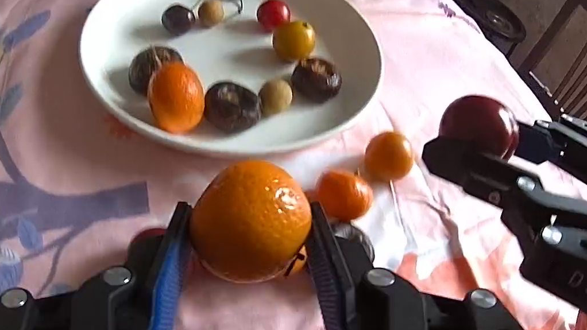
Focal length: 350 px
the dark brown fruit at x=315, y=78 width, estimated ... 39 millimetres
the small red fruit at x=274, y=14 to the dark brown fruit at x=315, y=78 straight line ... 81 millimetres
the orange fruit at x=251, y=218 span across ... 34 millimetres
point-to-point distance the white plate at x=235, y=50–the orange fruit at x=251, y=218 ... 233 millimetres
